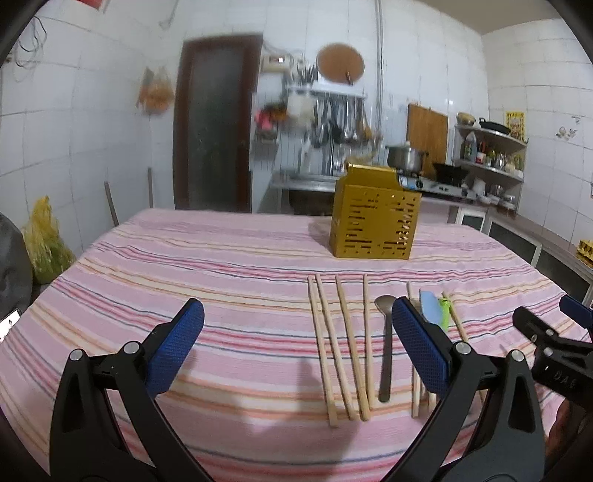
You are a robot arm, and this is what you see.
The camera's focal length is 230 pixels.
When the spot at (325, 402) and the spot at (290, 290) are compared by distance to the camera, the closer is the spot at (325, 402).
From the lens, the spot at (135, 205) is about 141 cm away.
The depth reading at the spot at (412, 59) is 131 cm.
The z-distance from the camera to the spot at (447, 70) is 133 cm.
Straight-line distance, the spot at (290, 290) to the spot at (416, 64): 211 cm.
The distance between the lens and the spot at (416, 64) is 133 cm.
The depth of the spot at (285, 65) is 131 cm.
